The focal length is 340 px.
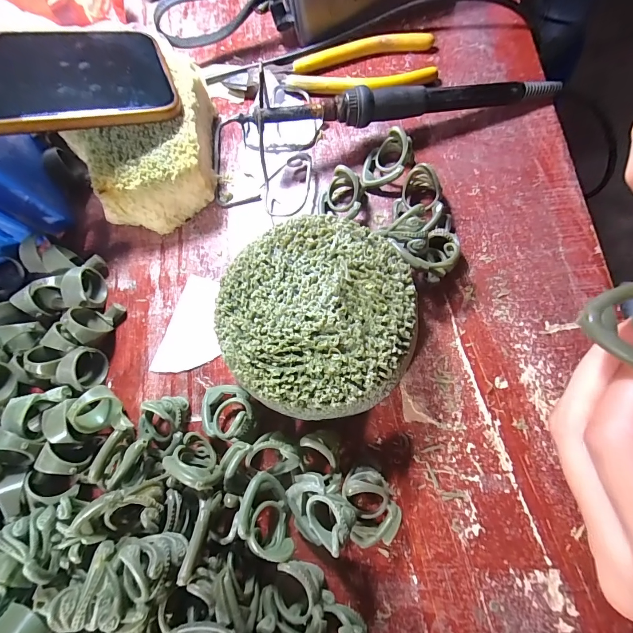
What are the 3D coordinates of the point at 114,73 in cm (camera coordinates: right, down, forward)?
(-12.2, -14.6, 20.3)

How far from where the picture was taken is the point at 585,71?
1094 millimetres

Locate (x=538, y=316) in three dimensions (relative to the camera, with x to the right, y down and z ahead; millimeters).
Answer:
(126, 0, 192)

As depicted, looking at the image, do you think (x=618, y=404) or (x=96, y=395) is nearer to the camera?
(x=618, y=404)

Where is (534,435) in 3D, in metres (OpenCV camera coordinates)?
(0.114, 0.062, 0.175)

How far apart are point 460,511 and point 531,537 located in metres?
0.033

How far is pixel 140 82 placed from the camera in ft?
0.670

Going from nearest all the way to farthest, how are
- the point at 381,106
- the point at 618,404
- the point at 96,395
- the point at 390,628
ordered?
the point at 618,404, the point at 390,628, the point at 96,395, the point at 381,106

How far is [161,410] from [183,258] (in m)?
0.103

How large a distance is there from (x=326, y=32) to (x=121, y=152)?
7.28 inches

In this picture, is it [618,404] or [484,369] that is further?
[484,369]

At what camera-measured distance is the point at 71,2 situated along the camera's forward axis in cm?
23.3

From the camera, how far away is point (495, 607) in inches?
6.21

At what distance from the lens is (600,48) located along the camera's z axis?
1071 mm

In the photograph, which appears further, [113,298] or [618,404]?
[113,298]

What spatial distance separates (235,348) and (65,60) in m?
0.200

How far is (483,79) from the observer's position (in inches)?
9.55

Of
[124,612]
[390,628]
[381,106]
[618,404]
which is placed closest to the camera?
[618,404]

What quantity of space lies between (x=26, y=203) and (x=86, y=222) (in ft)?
0.126

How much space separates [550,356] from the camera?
18.5 centimetres

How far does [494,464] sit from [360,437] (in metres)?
0.070

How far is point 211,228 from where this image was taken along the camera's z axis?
23.6 cm

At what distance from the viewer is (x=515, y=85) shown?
0.717 feet
